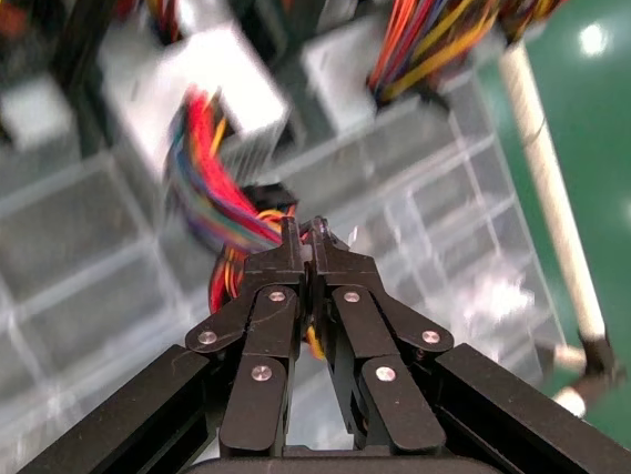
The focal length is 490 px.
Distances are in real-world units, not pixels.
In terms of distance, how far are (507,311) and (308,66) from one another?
1.321ft

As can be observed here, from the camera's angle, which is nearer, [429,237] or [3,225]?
[3,225]

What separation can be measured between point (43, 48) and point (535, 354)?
0.618m

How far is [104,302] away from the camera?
39.8 cm

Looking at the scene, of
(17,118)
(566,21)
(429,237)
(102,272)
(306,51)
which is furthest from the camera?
(566,21)

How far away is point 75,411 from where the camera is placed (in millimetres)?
396

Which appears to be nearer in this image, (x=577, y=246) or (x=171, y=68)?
(x=171, y=68)

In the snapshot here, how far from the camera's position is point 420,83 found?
1.081 ft

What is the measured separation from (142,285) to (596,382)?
548mm

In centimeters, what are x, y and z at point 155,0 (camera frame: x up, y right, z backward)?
(12.6, -8.5, -24.8)

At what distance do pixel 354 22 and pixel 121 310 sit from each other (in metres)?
0.296

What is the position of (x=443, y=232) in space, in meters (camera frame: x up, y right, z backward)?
(0.005, 0.142, -0.562)

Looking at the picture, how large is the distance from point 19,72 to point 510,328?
0.553m

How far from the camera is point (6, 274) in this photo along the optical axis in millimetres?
359

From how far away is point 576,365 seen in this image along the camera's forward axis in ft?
2.090

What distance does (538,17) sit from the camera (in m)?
0.363

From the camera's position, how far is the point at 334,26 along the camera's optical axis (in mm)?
332

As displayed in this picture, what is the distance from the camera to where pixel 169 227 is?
412 mm

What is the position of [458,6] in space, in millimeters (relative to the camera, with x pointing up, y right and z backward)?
(145, 89, -309)

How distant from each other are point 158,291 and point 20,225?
123 millimetres

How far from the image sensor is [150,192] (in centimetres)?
39.9

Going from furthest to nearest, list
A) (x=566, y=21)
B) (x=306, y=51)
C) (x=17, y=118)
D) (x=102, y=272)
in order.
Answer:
1. (x=566, y=21)
2. (x=102, y=272)
3. (x=306, y=51)
4. (x=17, y=118)
